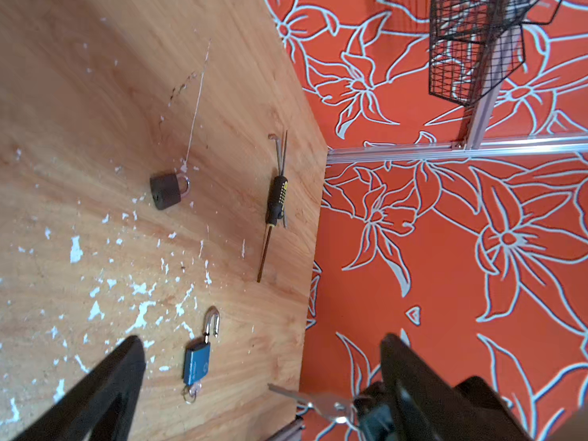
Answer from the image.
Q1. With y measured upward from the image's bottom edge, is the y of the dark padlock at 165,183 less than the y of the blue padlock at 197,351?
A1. No.

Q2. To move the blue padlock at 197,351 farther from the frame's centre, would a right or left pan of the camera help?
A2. Right.

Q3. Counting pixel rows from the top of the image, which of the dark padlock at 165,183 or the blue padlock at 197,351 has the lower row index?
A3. The dark padlock.

